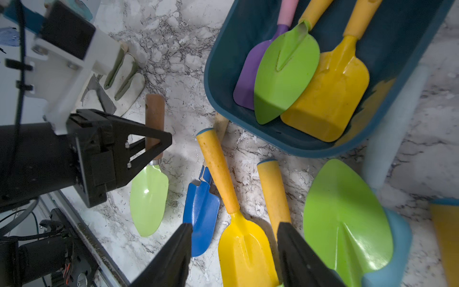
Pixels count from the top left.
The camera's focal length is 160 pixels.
From the tips of the fingers, how far is it to the big green blade at (348, 234)?
Answer: Something like 0.130m.
How far in front of the tool tip does the yellow shovel at (321, 112) sit along the gripper's pointing direction, ignoring sideways offset?
Answer: 0.110m forward.
how much left or right till im lined up with the yellow shovel at (321, 112)
Answer: Maybe 0.098m to the right.
End effector frame, image vertical: up or down toward the yellow shovel at (321, 112)?
Answer: Go up to aim at the yellow shovel at (321, 112).
